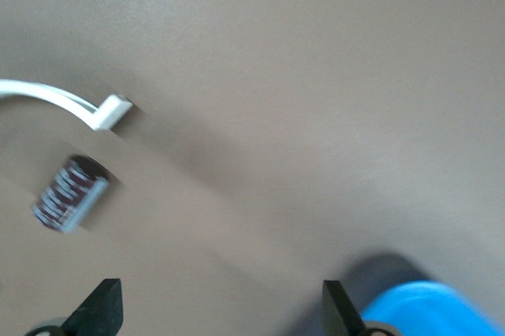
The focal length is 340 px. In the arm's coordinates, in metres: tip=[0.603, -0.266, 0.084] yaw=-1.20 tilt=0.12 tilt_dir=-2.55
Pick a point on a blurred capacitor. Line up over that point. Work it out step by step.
Blurred capacitor: at (70, 193)
Where the gripper would land: (226, 229)
Offset right in the image ≈ -0.097 m
Offset up in the image ≈ 0.039 m
Image right, in the arm's axes = (cos(yaw), sin(yaw)) = (cos(-1.20), sin(-1.20)) = (0.362, -0.932)
Image up, in the arm's axes = (-sin(yaw), cos(yaw)) = (0.932, 0.362)
Move = offset right × image right + offset up × image up = -0.097 × (0.362, -0.932) + 0.039 × (0.932, 0.362) = (0.001, 0.105) m
Target = tip + move = (0.603, -0.266) + (0.001, 0.105) = (0.604, -0.161) m
Distance to move = √(0.001² + 0.105²) = 0.105 m
Lined up to begin with (within 0.02 m)? 0.105 ≥ 0.02, so no
